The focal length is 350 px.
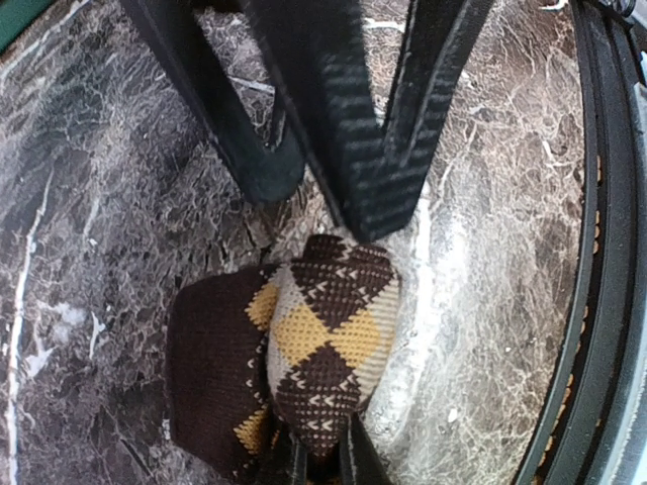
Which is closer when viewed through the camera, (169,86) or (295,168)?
(295,168)

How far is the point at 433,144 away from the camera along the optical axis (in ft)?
0.203

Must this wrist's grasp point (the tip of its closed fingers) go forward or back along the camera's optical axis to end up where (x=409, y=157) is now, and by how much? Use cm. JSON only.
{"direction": "back", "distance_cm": 3.3}

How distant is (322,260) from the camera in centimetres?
8.3

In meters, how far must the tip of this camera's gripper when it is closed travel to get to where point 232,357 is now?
0.034

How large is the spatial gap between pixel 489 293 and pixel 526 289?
19 mm

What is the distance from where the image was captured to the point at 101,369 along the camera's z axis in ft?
0.361

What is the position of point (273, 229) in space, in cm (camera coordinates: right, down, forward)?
(-1.5, -0.5, 12.7)

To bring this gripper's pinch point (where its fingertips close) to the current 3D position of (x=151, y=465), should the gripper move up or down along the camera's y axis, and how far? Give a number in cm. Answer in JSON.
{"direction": "down", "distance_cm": 2.9}

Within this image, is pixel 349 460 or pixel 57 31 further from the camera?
pixel 57 31

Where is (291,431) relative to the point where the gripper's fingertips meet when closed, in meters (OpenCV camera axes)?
(-0.008, -0.010, -0.020)

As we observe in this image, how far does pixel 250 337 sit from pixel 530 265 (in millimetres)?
116

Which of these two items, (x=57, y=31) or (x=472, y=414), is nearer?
(x=472, y=414)

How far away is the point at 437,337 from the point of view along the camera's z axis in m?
0.119

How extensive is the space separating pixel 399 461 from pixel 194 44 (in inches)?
5.71

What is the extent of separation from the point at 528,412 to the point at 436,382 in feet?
0.153

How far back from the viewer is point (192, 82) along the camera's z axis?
0.241ft

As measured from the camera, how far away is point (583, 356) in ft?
0.388

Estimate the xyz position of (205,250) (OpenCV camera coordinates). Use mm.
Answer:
(-40, 2, 124)

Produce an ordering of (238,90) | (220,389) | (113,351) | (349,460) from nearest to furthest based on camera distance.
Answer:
(349,460)
(220,389)
(113,351)
(238,90)

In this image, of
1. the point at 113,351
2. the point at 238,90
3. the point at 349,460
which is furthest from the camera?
the point at 238,90

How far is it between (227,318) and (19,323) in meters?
0.107

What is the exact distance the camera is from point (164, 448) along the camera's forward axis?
10.4 centimetres

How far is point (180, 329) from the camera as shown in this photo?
107 millimetres

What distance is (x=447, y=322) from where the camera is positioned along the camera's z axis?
0.395ft

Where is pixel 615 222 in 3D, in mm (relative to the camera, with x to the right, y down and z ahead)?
(158, -11, 135)

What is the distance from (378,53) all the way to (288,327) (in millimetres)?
140
